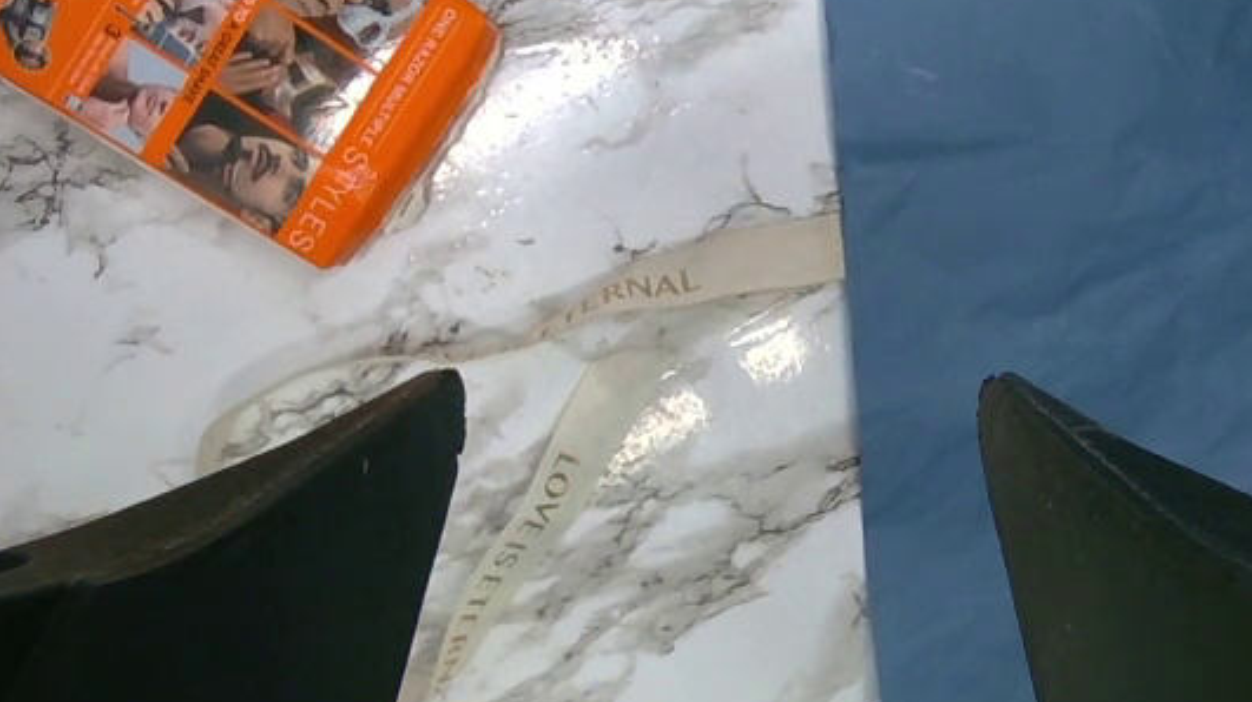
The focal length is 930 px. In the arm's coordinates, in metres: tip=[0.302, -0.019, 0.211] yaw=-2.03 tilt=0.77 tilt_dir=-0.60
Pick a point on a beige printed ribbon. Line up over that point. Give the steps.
Beige printed ribbon: pixel (788, 255)
Going straight down, the gripper lands at: (668, 269)
Offset right in the image: about 0.043 m
Offset up in the image: about 0.005 m
Image right, in the arm's axes = (cos(yaw), sin(yaw)) = (cos(-2.03), sin(-2.03)) = (-0.443, -0.896)
Image up, in the arm's axes = (-sin(yaw), cos(yaw)) = (0.896, -0.443)
Move = offset right * image right + offset up * image up = 0.043 * (-0.443, -0.896) + 0.005 * (0.896, -0.443) = (-0.015, -0.041) m
Goal = tip + move = (0.302, -0.019) + (-0.015, -0.041) = (0.287, -0.060) m
Length of the move = sqrt((-0.015)^2 + (-0.041)^2) = 0.044 m
Lined up to begin with (within 0.02 m)? 0.044 >= 0.02, so no
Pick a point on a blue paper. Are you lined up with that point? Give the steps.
Blue paper: pixel (1165, 173)
Going straight down, the gripper lands at: (668, 269)
Offset right in the image: about 0.194 m
Offset up in the image: about 0.036 m
Image right, in the arm's axes = (cos(yaw), sin(yaw)) = (cos(-2.03), sin(-2.03)) = (-0.443, -0.896)
Image up, in the arm's axes = (-sin(yaw), cos(yaw)) = (0.896, -0.443)
Move = offset right * image right + offset up * image up = 0.194 * (-0.443, -0.896) + 0.036 * (0.896, -0.443) = (-0.054, -0.190) m
Goal = tip + move = (0.302, -0.019) + (-0.054, -0.190) = (0.248, -0.209) m
Length of the move = sqrt((-0.054)^2 + (-0.190)^2) = 0.198 m
Lined up (within 0.02 m)? 0.198 >= 0.02, so no
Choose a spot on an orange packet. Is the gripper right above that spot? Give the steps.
Orange packet: pixel (196, 5)
Going straight down, the gripper lands at: (668, 269)
Offset right in the image: about -0.145 m
Offset up in the image: about 0.087 m
Image right, in the arm's axes = (cos(yaw), sin(yaw)) = (cos(-2.03), sin(-2.03)) = (-0.443, -0.896)
Image up, in the arm's axes = (-sin(yaw), cos(yaw)) = (0.896, -0.443)
Move = offset right * image right + offset up * image up = -0.145 * (-0.443, -0.896) + 0.087 * (0.896, -0.443) = (0.142, 0.091) m
Goal = tip + move = (0.302, -0.019) + (0.142, 0.091) = (0.444, 0.072) m
Length of the move = sqrt(0.142^2 + 0.091^2) = 0.169 m
Lined up (within 0.02 m)? 0.169 >= 0.02, so no
